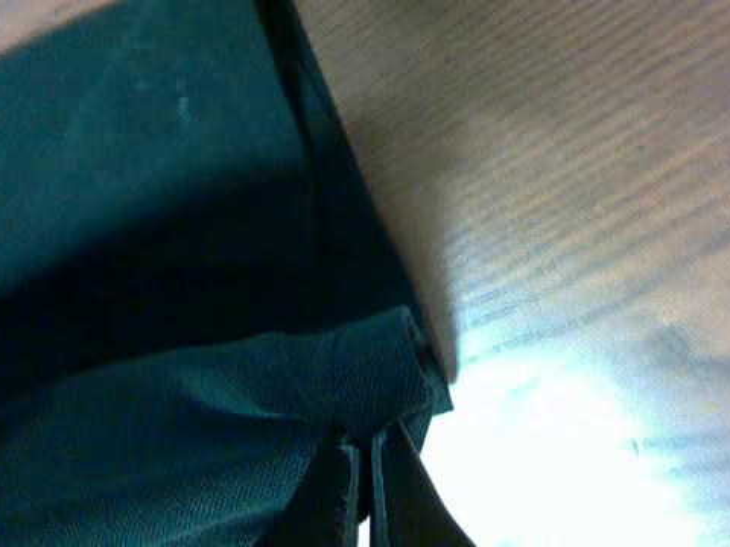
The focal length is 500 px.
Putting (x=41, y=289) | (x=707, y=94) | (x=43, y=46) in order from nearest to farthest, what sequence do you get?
(x=707, y=94), (x=43, y=46), (x=41, y=289)

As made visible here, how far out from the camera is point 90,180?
0.218 m

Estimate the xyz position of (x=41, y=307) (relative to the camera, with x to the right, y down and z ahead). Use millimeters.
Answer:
(-154, 16, 234)

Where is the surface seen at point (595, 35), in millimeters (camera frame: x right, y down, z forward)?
(83, -85, 175)

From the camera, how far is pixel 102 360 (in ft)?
0.744

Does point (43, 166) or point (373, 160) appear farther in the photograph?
point (43, 166)

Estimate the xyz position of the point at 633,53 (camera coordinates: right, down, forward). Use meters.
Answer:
(0.096, -0.078, 0.174)

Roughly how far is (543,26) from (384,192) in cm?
8.4

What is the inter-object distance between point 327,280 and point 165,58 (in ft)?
0.375

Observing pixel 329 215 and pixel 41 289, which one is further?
pixel 41 289

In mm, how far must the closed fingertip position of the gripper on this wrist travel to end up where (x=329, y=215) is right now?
126

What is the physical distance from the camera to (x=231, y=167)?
0.207m

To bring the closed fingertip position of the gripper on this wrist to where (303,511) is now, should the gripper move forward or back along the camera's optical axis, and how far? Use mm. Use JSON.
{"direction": "back", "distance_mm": 36}

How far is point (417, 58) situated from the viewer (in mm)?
187

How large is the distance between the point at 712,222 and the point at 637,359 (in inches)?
2.33

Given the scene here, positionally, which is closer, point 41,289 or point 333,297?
point 333,297

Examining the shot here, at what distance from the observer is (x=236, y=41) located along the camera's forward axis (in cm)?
19.7

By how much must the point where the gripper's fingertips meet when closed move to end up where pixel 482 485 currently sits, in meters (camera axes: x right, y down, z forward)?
(0.053, 0.061, 0.126)

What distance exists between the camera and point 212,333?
218 millimetres

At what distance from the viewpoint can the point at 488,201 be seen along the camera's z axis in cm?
19.4

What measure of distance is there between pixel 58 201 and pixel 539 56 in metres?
0.213

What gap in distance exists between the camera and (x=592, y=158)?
18.4cm

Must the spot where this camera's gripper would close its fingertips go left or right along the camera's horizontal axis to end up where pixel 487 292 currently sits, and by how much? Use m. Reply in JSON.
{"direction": "right", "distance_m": 0.050}

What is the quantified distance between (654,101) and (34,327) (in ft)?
0.932

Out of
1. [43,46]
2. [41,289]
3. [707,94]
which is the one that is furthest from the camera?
[41,289]

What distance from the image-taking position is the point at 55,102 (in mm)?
216

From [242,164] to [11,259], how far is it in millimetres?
125
